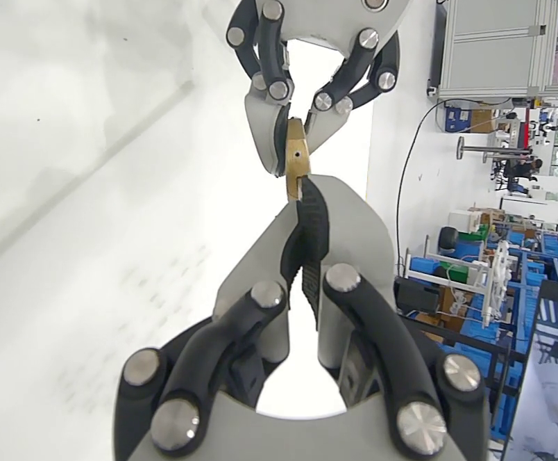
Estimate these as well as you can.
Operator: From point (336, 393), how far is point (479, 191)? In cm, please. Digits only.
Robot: 653.6
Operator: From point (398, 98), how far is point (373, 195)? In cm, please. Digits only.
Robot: 74.6
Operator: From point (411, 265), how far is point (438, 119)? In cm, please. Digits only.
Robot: 150.2
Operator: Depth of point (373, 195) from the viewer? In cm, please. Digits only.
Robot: 224.1
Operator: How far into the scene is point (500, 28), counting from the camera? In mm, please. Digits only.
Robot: 2370
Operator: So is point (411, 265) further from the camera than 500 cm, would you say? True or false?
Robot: False.
